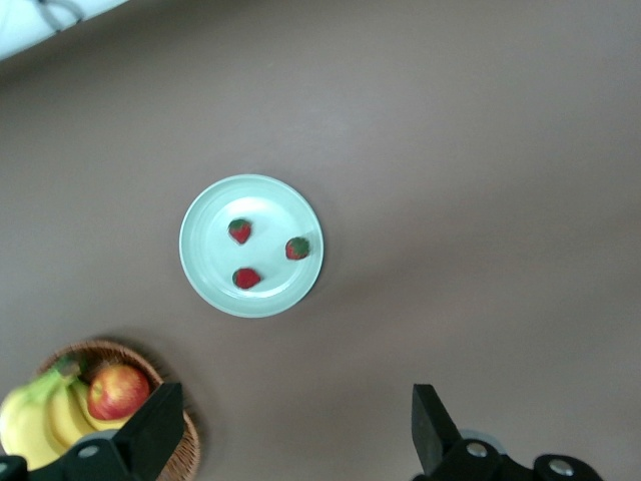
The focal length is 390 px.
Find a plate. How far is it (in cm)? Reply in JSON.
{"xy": [212, 269], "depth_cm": 55.3}
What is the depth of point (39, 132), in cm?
53.5
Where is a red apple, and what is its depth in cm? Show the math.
Position in the image: (116, 392)
Endpoints: (116, 364), (121, 419)
Size in the image = √((121 − 116)² + (419 − 364)²) = 55 px
Real size ≈ 7.3 cm
Distance = focal length × real size / size in the image = 390 × 7.3 / 55 = 51.8 cm
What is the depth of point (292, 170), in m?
0.54
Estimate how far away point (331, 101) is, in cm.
52.8
